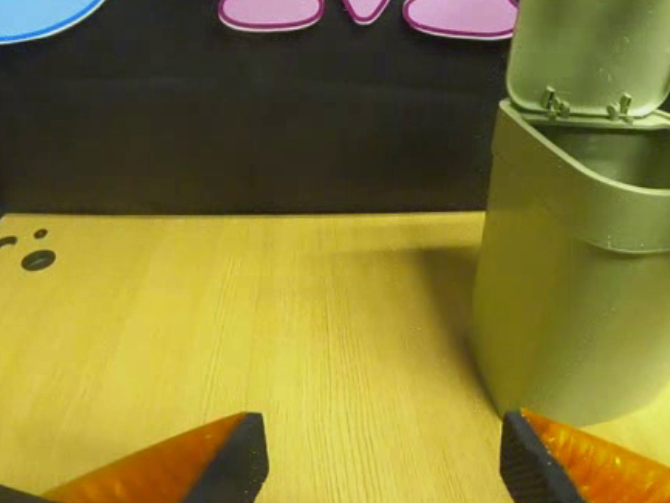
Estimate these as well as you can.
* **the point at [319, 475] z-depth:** 35.5 centimeters
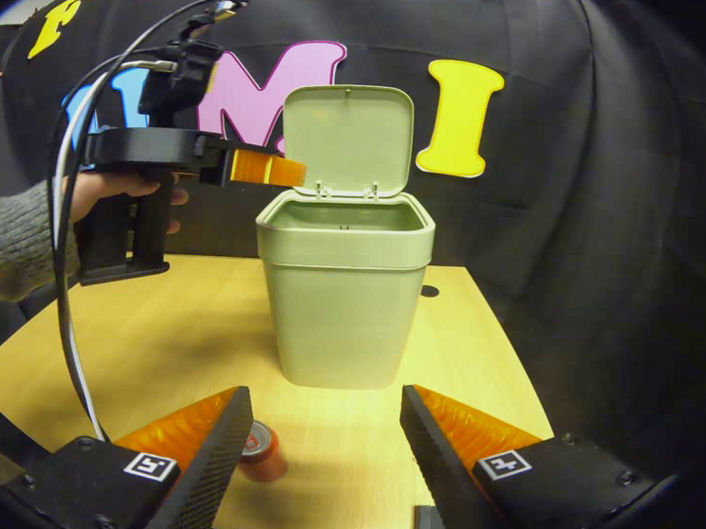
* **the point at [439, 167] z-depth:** 61.1 centimeters
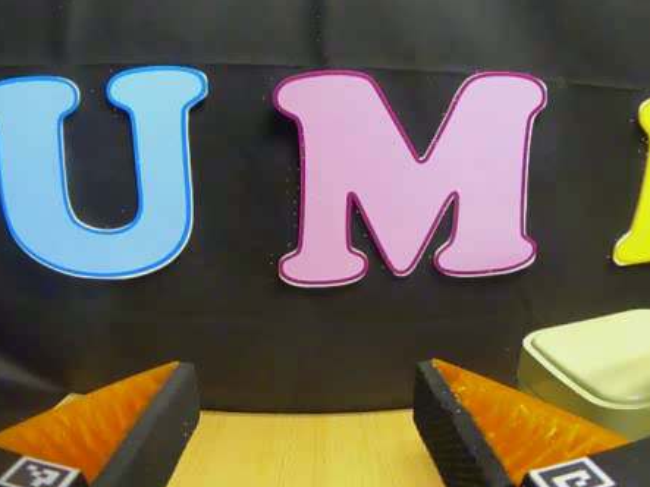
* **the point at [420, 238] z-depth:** 58.9 centimeters
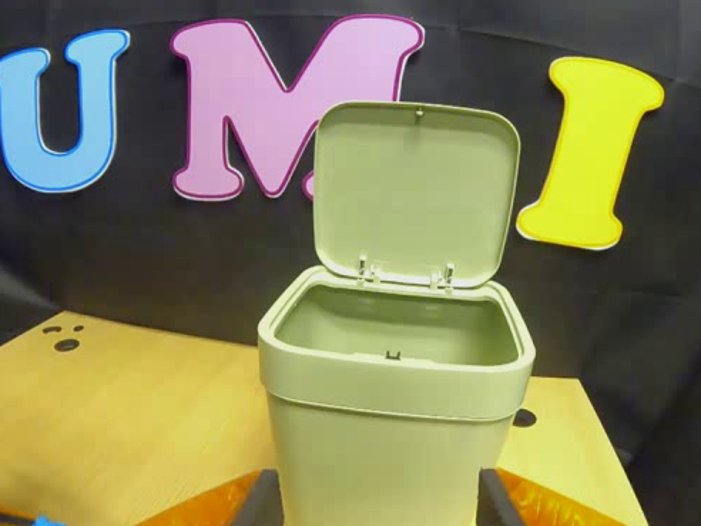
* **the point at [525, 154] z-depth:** 55.2 centimeters
